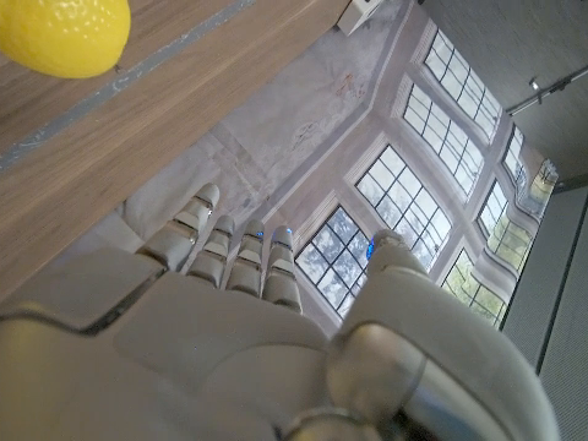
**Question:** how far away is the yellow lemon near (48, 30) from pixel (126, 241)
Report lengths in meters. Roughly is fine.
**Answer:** 0.39

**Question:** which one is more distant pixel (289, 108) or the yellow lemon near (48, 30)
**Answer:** pixel (289, 108)

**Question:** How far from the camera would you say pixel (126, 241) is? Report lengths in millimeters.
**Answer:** 441

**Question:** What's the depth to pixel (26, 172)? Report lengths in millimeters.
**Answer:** 221

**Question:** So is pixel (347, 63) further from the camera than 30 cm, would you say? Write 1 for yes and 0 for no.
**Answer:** 1

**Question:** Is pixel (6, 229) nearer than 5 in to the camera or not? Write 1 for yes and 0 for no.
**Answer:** 0

